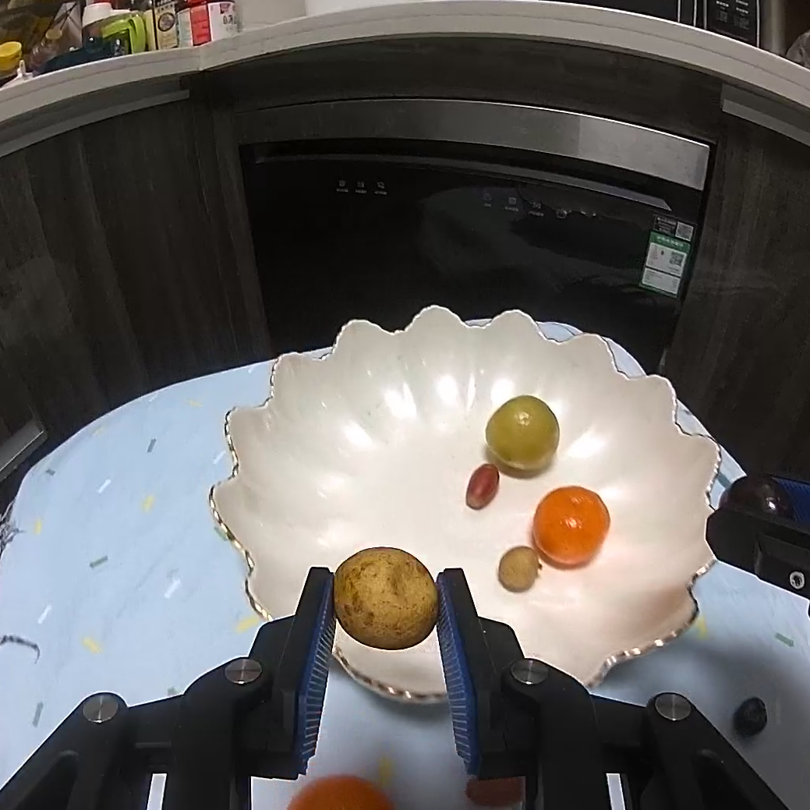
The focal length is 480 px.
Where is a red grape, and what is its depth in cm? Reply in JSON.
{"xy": [482, 486], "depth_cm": 28.6}
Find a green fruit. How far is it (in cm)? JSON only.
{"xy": [521, 431], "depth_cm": 28.5}
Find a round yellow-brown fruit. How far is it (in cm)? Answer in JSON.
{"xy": [384, 606], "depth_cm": 10.4}
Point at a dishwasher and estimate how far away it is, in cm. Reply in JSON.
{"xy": [468, 242], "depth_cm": 50.9}
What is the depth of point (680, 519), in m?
0.232
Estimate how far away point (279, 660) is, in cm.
8.3
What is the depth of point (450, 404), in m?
0.349
